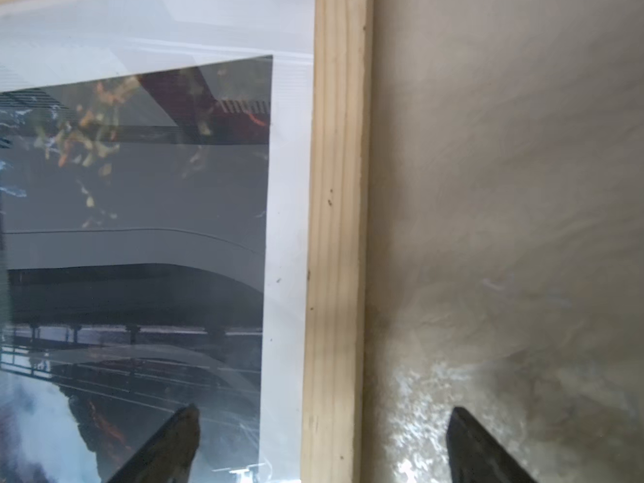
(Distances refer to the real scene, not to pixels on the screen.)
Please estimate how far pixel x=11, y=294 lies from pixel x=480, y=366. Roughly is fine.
Measured point to point, pixel x=11, y=294 and pixel x=480, y=366 are 25 cm apart.
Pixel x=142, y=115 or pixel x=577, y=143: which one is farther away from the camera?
Ranking pixel x=142, y=115 and pixel x=577, y=143 by depth, the farther comes out as pixel x=142, y=115.
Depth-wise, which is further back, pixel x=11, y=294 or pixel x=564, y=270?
Of the pair pixel x=11, y=294 and pixel x=564, y=270, the one farther out is pixel x=11, y=294.
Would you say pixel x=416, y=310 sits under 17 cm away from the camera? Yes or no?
Yes
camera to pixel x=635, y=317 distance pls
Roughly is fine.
Measured from the camera, pixel x=635, y=317 is 9 cm away.
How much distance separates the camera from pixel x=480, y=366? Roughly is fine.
Pixel x=480, y=366 has a depth from the camera of 11 cm.
